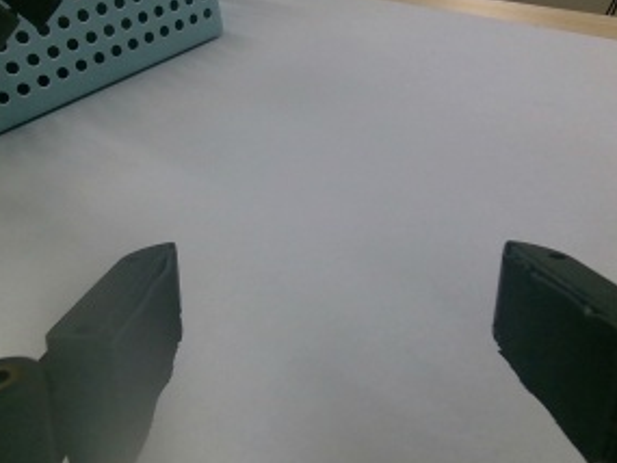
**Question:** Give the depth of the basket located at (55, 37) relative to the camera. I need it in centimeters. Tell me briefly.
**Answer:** About 32.3 cm from the camera.

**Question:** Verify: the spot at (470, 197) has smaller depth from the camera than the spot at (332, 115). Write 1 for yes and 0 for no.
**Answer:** 1

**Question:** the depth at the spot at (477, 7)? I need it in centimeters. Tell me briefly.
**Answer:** Approximately 46.1 cm.

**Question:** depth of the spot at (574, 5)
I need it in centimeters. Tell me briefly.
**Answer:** About 128.4 cm.

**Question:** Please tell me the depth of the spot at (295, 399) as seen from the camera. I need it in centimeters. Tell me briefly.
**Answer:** The camera is 16.6 cm from the spot at (295, 399).

